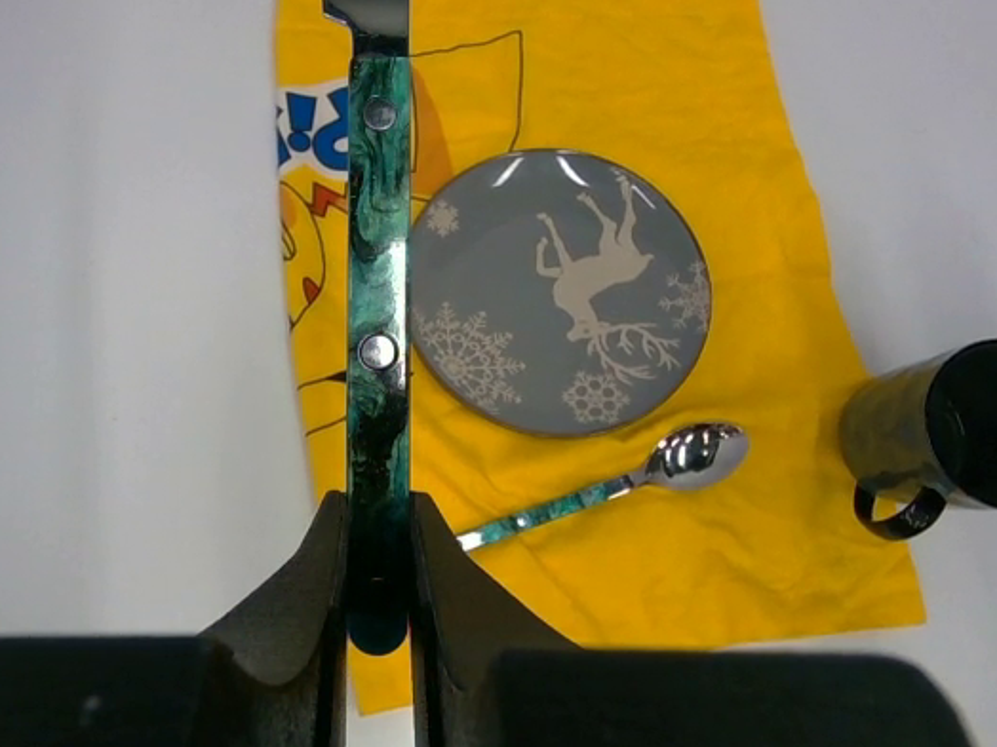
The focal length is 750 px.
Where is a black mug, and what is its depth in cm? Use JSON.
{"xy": [919, 432], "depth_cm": 39.7}
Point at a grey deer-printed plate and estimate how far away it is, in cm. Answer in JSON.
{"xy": [560, 284], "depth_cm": 52.2}
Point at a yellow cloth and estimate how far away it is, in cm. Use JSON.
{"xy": [636, 69], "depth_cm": 57.0}
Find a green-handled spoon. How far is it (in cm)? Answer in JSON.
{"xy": [701, 455], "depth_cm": 47.2}
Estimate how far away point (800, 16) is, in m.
0.587
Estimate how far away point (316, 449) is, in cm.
49.1
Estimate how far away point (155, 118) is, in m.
0.561
